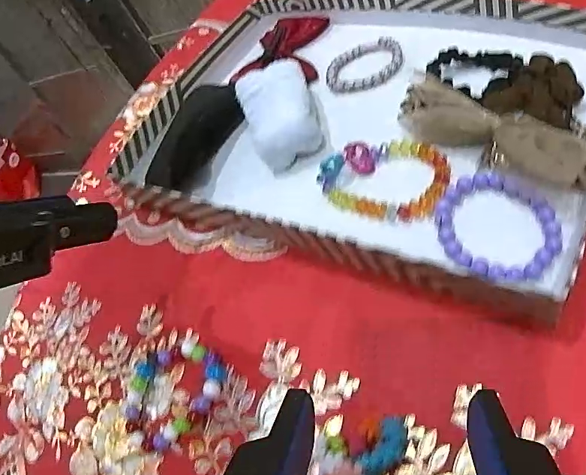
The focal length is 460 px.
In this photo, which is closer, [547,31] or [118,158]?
[547,31]

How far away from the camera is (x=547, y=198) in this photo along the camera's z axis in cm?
21.6

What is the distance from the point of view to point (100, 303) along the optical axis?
12.75 inches

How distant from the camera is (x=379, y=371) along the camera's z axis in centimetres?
21.4

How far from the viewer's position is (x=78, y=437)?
0.270 meters

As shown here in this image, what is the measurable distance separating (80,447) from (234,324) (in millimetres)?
142

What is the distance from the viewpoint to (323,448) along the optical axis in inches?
8.01

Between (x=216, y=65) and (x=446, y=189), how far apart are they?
25.8 centimetres

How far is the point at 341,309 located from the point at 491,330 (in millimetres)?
79

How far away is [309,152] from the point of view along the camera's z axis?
11.82 inches

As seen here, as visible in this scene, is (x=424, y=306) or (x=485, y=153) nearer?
(x=424, y=306)

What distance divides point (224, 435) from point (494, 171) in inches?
8.14

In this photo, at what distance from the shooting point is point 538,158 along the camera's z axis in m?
0.209

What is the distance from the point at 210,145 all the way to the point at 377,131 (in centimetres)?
12.3

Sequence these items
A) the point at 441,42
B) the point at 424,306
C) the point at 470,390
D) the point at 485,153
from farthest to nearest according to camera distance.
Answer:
1. the point at 441,42
2. the point at 485,153
3. the point at 424,306
4. the point at 470,390

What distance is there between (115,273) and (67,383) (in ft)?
0.295

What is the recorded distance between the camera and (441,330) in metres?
0.212

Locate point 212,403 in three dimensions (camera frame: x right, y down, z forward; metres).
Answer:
(-0.047, 0.089, 0.241)

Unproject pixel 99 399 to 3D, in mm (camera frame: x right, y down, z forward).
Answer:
(-134, 103, 278)

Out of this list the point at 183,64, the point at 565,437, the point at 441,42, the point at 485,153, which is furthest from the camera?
the point at 183,64

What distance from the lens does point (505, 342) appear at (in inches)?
7.72

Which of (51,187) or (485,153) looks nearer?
(485,153)

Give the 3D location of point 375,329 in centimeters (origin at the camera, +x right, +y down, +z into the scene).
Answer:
(4.1, 4.6, 22.7)
